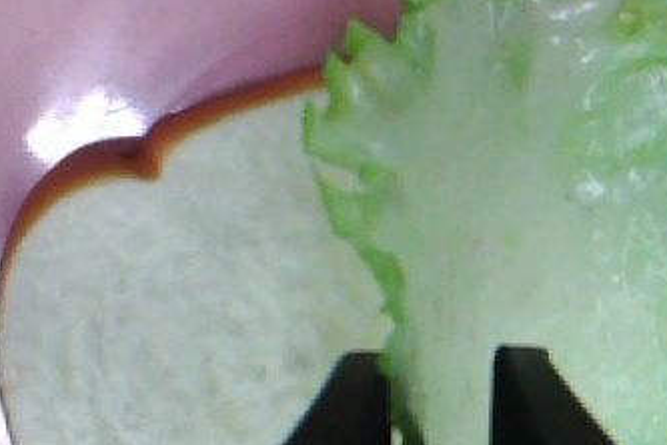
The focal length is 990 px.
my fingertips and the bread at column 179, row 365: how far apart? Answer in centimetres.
The gap is 5.6 centimetres.
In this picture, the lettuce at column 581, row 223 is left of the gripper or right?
Right, as far as I can tell.
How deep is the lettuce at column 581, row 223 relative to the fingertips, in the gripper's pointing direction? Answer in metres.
0.031 metres in the pointing direction.
